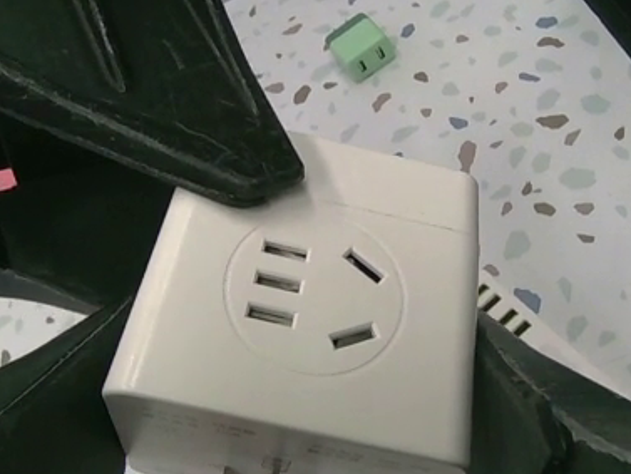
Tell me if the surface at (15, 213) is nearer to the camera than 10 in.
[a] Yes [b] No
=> [a] Yes
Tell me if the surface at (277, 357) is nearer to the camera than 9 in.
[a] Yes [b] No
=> [a] Yes
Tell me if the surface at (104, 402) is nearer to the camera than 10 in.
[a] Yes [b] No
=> [a] Yes
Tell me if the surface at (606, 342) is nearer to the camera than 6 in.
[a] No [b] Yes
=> [a] No
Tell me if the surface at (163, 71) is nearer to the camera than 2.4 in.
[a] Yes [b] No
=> [b] No
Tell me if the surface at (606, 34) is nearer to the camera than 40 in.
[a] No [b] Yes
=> [b] Yes
